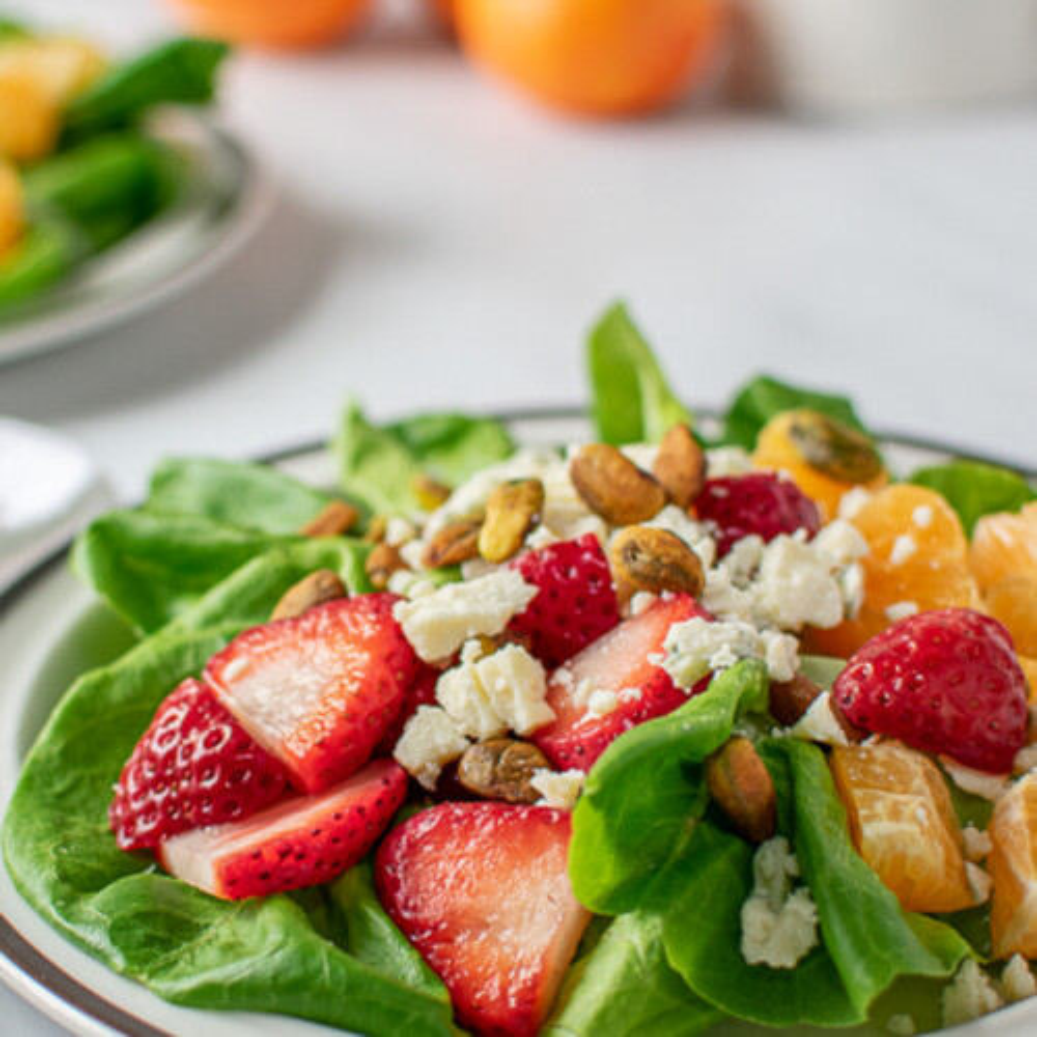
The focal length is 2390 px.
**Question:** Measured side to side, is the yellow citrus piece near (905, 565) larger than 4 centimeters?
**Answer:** no

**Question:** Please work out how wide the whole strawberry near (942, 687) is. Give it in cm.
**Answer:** 2.5 centimeters

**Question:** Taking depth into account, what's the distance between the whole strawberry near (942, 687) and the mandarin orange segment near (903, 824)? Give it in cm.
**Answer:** 2.1 centimeters

